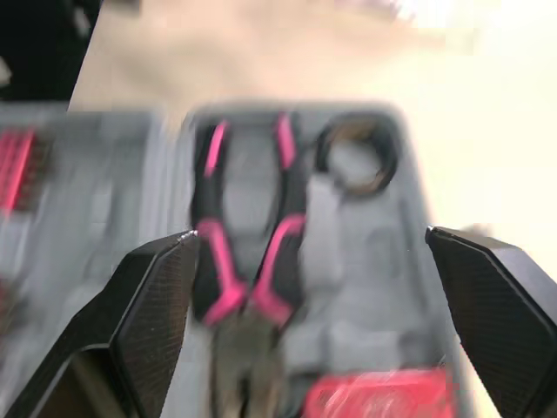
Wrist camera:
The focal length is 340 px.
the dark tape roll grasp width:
4.6 cm
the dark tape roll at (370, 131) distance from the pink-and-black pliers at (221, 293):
12.4 cm
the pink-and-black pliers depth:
15.1 cm
